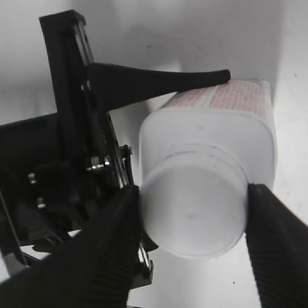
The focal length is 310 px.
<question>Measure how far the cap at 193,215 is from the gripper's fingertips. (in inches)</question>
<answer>approximately 0.8 inches</answer>
